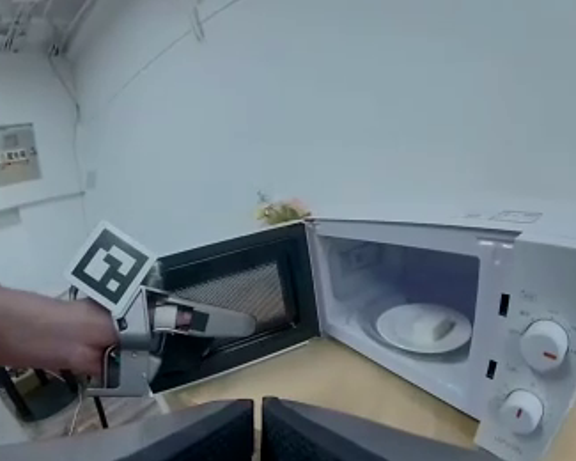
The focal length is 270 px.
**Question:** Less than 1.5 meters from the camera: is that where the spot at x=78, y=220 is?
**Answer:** Nope

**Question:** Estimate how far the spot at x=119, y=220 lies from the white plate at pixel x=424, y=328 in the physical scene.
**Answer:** 2.35 meters

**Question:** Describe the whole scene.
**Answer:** A white microwave stands open on a light wooden surface against a pale wall, with a plate holding a whitish item inside it. On the left, a hand holds a gripper device bearing a black-and-white square marker in front of the open door. Dark gripper fingers show along the bottom edge, and some flowers peek out from behind the microwave.

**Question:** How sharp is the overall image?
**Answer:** Soft and slightly blurry

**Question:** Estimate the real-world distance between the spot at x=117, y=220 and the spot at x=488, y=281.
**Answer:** 2.46 meters

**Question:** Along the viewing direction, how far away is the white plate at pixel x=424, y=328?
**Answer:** 0.38 meters

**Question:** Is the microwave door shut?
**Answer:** No, the microwave door is open.

